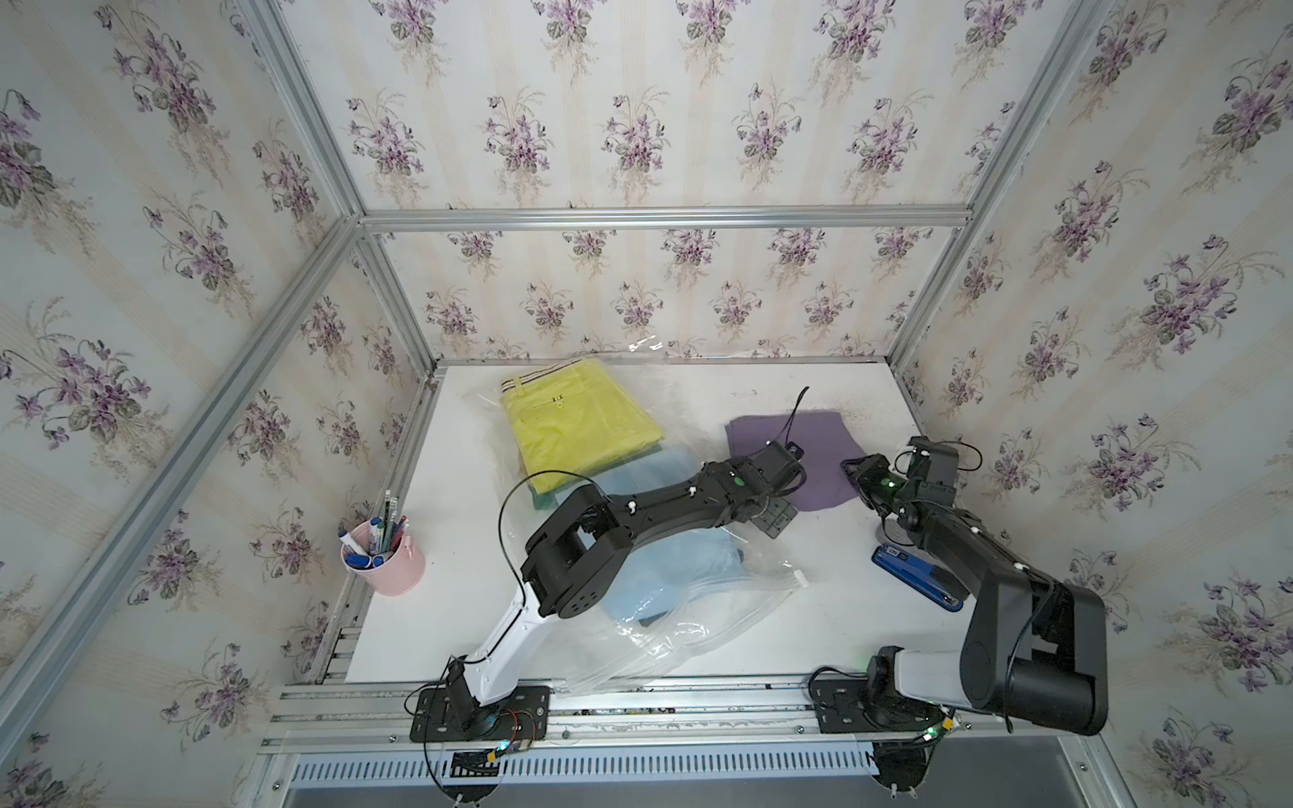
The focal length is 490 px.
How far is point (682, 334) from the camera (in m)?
1.208
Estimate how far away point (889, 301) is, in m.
1.159
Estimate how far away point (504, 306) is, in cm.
114.5
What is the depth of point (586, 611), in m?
0.569
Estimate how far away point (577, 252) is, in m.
1.055
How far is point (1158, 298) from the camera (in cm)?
66.0
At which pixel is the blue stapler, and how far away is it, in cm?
(918, 576), 87.1 cm
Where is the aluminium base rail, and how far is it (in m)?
(730, 732), 0.740 m
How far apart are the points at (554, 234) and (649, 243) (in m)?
0.198
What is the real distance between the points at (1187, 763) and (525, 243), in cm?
129.6
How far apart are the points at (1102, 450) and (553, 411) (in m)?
0.926
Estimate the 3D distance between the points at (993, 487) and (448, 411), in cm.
116.0
